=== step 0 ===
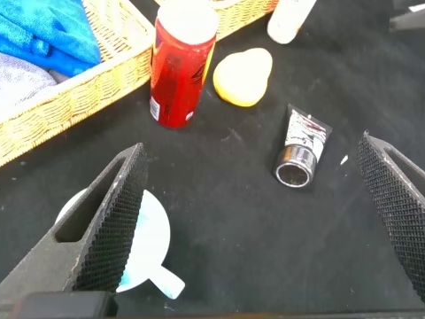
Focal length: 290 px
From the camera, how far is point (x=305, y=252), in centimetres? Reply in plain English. 33.3 cm from the camera.
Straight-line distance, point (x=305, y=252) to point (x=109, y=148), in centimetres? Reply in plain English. Approximately 25.8 cm.
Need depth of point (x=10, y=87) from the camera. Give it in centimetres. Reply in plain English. Maybe 27.4 cm.
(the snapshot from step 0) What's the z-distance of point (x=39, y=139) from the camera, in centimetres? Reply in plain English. Approximately 30.9 cm.
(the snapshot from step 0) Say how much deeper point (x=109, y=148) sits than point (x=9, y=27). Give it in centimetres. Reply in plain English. Looks like 6.5 cm.
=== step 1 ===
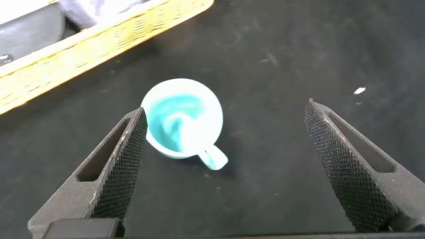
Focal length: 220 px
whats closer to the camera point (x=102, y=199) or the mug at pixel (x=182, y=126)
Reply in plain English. point (x=102, y=199)
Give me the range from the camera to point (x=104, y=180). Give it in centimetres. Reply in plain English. Maybe 7.4 cm.
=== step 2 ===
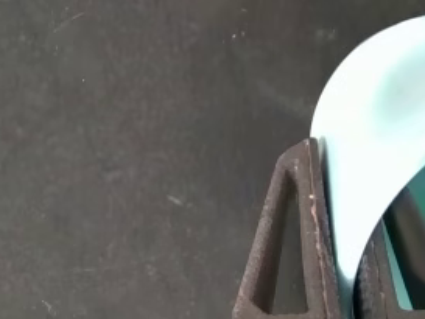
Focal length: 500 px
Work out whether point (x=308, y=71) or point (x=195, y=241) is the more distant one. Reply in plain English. Point (x=195, y=241) lies farther out.
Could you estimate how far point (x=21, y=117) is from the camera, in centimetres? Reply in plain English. It's about 17.1 cm away.
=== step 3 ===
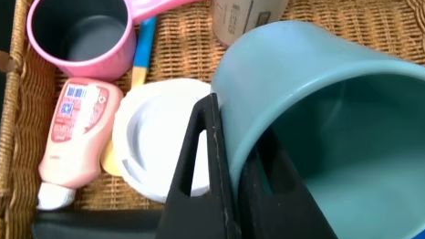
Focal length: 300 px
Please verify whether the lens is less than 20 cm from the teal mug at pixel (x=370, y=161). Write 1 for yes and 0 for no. 1
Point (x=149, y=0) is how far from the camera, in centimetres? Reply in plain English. 25.1 cm from the camera.
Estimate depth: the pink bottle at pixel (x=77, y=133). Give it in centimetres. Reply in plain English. The depth is 23.9 cm.
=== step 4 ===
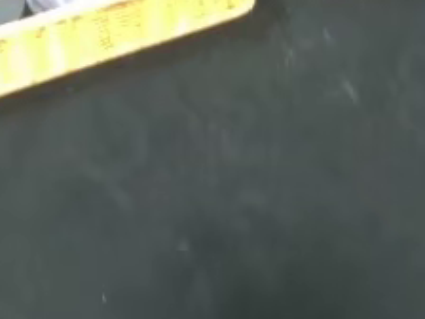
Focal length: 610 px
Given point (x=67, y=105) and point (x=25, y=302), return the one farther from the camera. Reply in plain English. It's point (x=67, y=105).
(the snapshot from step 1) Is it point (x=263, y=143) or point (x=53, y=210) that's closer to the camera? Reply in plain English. That would be point (x=53, y=210).
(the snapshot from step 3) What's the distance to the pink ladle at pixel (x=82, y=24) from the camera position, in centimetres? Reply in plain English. I'd say 28.6 cm.
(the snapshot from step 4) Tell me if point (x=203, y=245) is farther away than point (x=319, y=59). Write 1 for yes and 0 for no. 0
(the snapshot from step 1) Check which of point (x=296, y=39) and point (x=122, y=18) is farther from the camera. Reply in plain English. Point (x=296, y=39) lies farther out.
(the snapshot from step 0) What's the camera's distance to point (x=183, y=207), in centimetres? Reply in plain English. 32.3 cm from the camera.
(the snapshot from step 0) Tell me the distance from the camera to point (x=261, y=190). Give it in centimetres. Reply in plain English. Roughly 35.5 cm.
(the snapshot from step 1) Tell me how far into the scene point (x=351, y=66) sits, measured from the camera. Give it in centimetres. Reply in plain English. 38.1 cm.
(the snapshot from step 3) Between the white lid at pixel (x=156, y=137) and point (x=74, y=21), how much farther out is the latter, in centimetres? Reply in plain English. That's about 3.7 cm.
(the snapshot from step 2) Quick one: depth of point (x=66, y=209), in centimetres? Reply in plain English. Roughly 18.3 cm from the viewpoint.
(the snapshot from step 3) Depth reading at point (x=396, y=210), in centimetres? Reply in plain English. It's 12.5 cm away.
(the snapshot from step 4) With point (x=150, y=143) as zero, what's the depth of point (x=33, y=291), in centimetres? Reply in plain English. Around -8.9 cm, I think.
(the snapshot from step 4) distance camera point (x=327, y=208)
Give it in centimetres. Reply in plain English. 49.0 cm, roughly.
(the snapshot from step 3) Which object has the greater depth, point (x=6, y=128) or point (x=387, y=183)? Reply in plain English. Point (x=6, y=128).
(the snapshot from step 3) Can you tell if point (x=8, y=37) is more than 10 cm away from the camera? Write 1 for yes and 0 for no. 1
